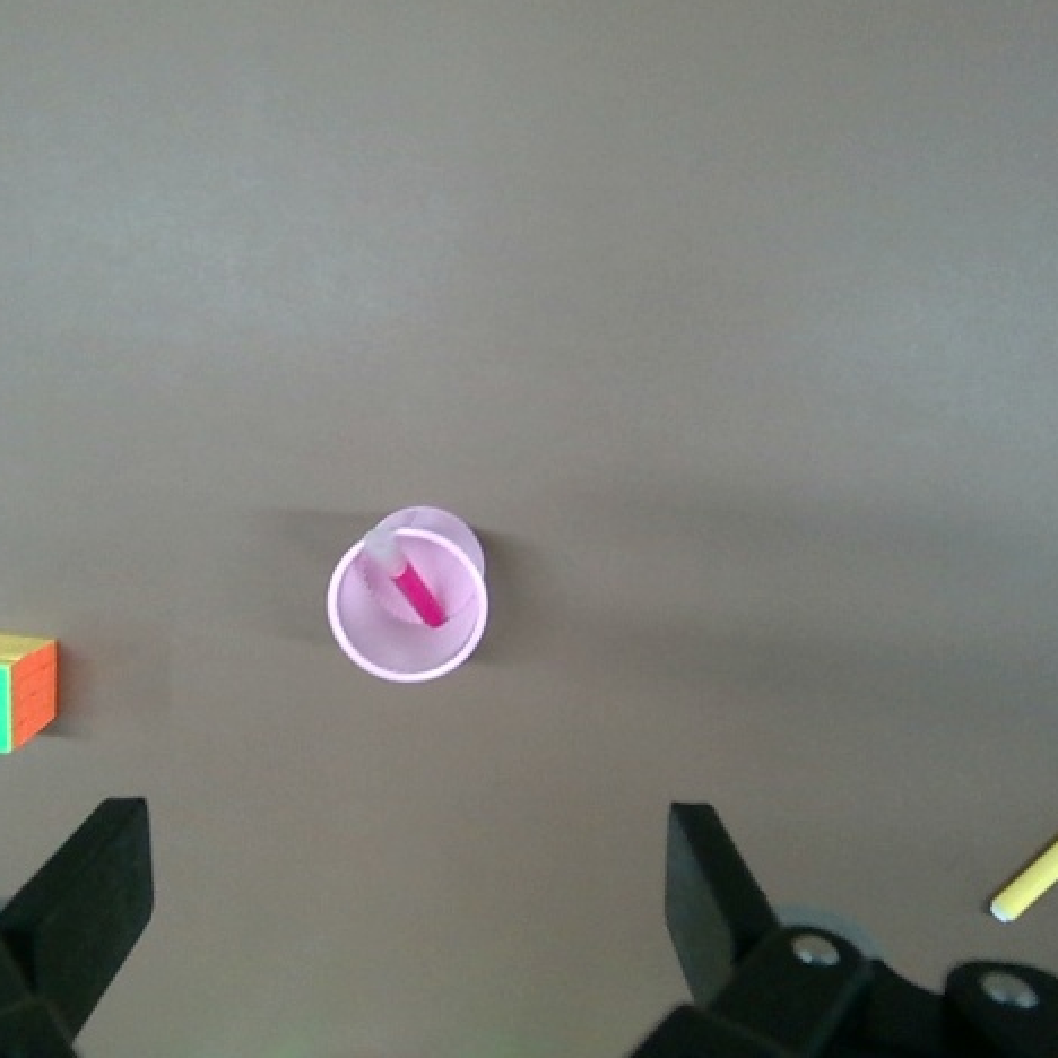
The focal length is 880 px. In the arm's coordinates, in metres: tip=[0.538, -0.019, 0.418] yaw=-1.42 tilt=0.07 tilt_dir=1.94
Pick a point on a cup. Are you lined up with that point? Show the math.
Cup: at (380, 634)
Where the gripper would land: (495, 551)
Gap right in the picture ≈ -0.071 m
Gap up in the picture ≈ -0.045 m
Picture right, in the arm's axes = (cos(yaw), sin(yaw)) = (cos(-1.42), sin(-1.42)) = (0.150, -0.989)
Picture up, in the arm's axes = (-sin(yaw), cos(yaw)) = (0.989, 0.150)
Move = gap right × picture right + gap up × picture up = -0.071 × (0.150, -0.989) + (-0.045) × (0.989, 0.150) = (-0.055, 0.063) m
Target = tip + move = (0.538, -0.019) + (-0.055, 0.063) = (0.483, 0.044) m
Distance to move = √((-0.055)² + 0.063²) = 0.084 m
Lined up (within 0.02 m)? 0.084 ≥ 0.02, so no
